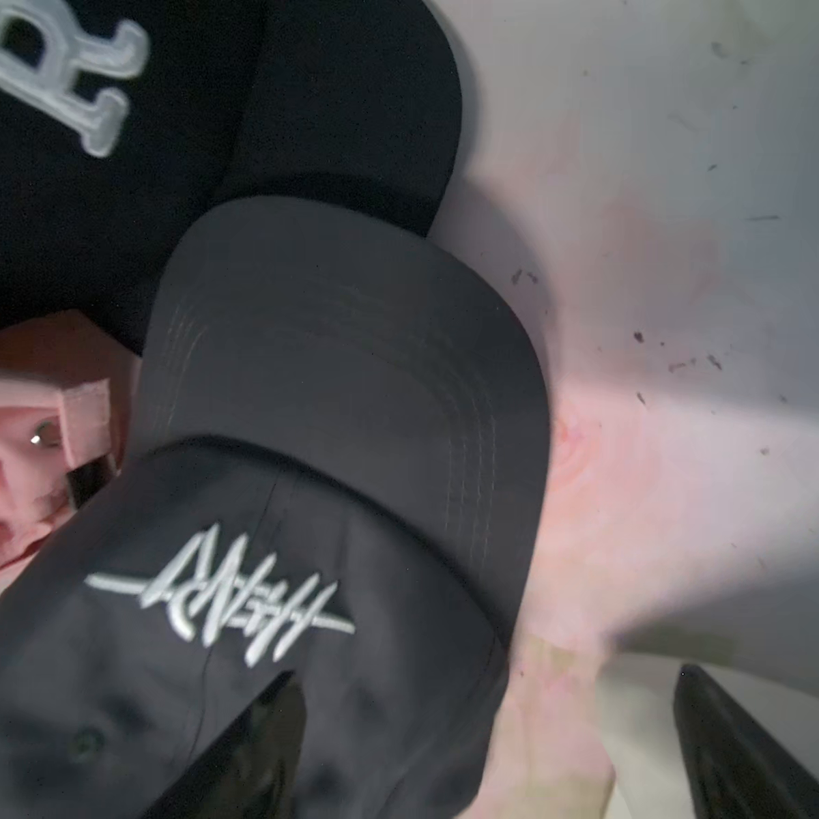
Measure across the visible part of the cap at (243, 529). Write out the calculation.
Physical span ≈ 15.1 cm
Opposite edges: (91, 499), (523, 586)
Apparent span = sqrt((523 - 91)^2 + (586 - 499)^2) = 441 px
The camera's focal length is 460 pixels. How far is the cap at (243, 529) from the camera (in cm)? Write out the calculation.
Depth = focal length * physical span / apparent span = 460 * 15.1 / 441 = 15.8 cm
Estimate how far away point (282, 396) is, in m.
0.147
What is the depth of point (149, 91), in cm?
13.0
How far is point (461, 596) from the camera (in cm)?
15.9
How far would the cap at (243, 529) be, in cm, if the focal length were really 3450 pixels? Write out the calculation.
Depth = focal length * physical span / apparent span = 3450 * 15.1 / 441 = 118.1 cm
